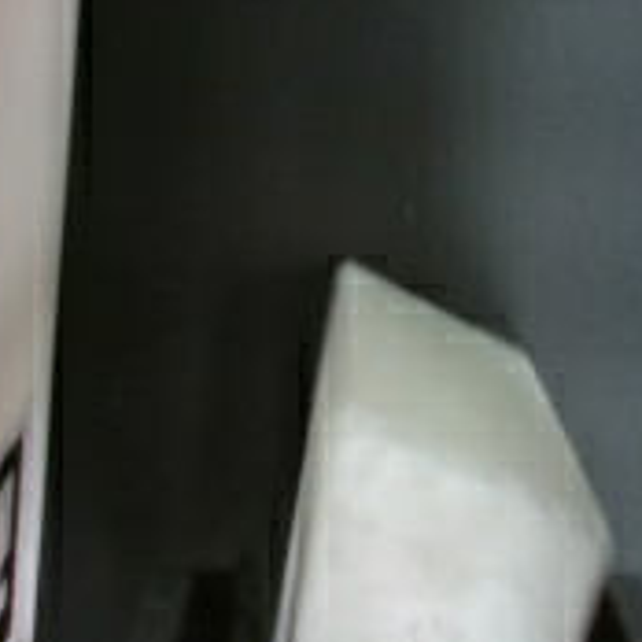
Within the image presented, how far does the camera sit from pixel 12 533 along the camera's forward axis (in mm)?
85

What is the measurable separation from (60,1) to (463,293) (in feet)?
0.197

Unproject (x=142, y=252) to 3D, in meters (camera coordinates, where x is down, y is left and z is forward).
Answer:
(-0.006, 0.026, 0.088)

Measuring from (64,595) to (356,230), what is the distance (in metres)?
0.058

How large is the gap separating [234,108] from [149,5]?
0.044 ft

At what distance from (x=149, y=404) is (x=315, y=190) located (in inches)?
1.25

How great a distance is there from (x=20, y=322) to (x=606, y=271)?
83mm

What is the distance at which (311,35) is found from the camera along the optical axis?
8.2 cm

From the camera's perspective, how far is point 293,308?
89 mm

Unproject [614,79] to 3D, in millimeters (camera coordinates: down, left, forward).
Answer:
(-20, -42, 82)

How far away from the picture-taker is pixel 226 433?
92 mm

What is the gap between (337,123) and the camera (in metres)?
0.084

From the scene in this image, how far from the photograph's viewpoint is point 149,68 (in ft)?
0.272

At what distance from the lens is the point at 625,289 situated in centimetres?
8.7

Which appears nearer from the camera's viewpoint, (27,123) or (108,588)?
(27,123)

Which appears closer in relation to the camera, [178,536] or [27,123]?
[27,123]

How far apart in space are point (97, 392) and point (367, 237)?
43mm

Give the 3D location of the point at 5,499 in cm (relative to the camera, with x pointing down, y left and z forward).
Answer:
(1.3, 4.2, 8.2)

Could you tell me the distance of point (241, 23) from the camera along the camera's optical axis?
82mm

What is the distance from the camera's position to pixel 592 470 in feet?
0.304
